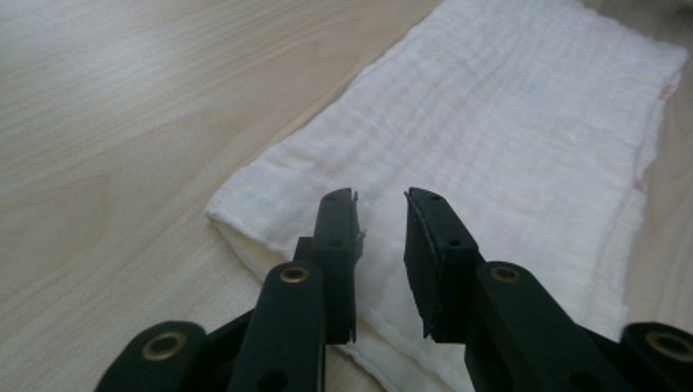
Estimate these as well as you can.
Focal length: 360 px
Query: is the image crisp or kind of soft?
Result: It's a bit soft and grainy, with little fine detail in the wood grain.
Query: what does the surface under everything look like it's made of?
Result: light wood or wood-look laminate
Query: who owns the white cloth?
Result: Can't tell who owns it from the photo.
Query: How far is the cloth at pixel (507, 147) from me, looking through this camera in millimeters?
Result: 169
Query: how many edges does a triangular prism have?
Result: nine
